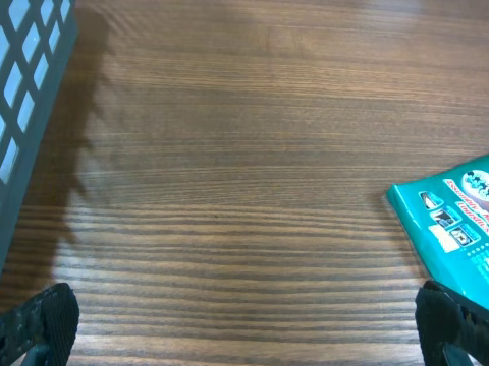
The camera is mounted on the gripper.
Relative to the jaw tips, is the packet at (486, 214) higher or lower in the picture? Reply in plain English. The packet at (486, 214) is higher in the picture.
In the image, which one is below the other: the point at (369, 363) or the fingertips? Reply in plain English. The point at (369, 363) appears below the fingertips in the image.
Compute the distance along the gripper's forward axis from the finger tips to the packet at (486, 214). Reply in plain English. The axial distance from the jaws to the packet at (486, 214) is 0.148 m.
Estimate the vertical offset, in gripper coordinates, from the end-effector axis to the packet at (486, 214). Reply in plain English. The up/down move of the end effector in its own frame that lines it up with the packet at (486, 214) is 0.061 m down.
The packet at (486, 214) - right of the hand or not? Yes.
